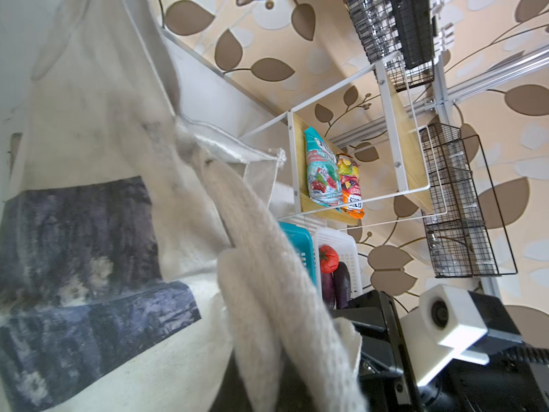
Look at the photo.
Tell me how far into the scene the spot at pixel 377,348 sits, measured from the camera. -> 19.4 cm.
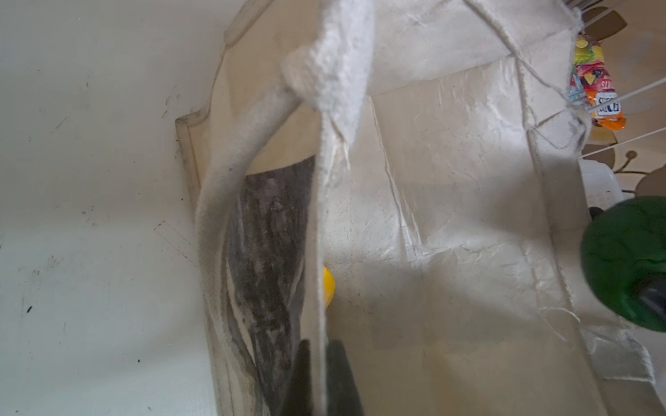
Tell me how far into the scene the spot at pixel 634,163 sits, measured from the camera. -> 66.7 cm.
